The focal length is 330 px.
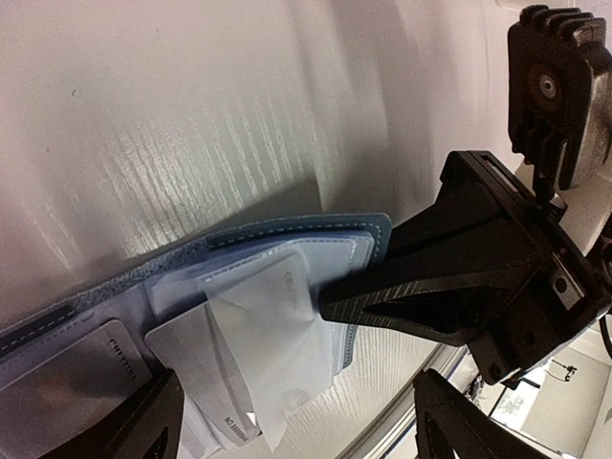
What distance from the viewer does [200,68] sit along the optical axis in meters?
0.076

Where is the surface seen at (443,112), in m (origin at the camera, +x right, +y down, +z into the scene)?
(0.083, -0.063, 0.165)

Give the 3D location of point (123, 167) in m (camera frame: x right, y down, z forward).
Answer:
(-0.042, -0.014, 0.071)

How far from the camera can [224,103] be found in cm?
8.4

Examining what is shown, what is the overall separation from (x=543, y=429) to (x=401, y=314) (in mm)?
5737

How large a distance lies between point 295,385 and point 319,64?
0.134 meters

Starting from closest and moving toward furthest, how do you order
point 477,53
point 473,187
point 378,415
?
point 473,187
point 477,53
point 378,415

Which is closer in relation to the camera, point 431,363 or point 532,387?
point 431,363

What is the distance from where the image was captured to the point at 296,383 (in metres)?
0.137

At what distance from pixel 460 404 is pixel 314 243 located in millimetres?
63

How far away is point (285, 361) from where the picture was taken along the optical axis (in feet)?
0.410

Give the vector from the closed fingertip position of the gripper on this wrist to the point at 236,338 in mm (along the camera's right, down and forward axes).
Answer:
(-20, -14, 13)

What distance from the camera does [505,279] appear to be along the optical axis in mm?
97

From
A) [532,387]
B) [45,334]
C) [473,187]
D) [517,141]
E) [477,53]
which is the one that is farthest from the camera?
[532,387]

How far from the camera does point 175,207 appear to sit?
8.4 centimetres

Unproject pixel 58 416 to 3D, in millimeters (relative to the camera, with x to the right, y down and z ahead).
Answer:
(-76, 62, 72)

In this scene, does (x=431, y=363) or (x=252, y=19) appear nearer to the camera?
(x=252, y=19)

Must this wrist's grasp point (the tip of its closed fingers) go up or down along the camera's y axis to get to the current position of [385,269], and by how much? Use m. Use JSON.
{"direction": "up", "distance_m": 0.037}

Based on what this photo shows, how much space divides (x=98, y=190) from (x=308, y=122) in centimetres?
6.8

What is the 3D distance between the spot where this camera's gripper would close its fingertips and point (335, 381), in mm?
93

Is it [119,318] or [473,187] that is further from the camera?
[473,187]

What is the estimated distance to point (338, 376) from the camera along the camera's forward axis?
0.574 ft

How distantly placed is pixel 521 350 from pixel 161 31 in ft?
0.544

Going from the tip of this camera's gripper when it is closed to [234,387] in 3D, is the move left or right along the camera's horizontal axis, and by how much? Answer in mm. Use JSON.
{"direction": "left", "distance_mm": 24}

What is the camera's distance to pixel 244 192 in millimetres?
97

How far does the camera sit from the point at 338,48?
0.338ft

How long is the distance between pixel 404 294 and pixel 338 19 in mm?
99
